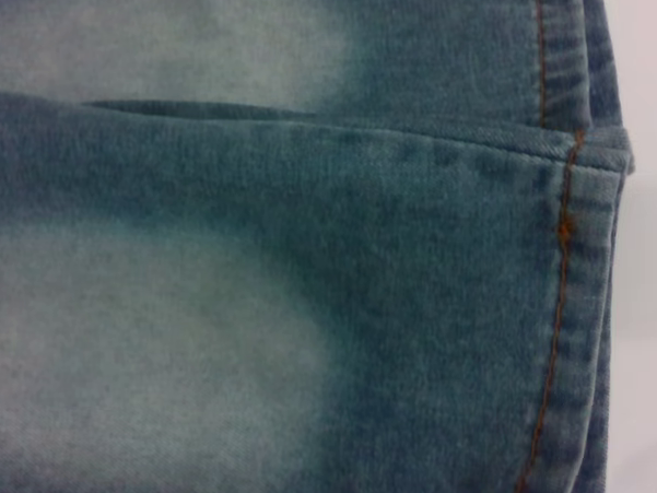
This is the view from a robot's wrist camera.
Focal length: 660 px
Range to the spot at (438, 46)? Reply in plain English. I'd say 25.5cm.
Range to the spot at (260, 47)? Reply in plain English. I'd say 26.5cm.
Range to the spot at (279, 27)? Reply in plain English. I'd say 26.6cm.
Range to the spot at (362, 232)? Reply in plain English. I'd say 23.4cm.
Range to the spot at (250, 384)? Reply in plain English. I'd say 23.1cm.
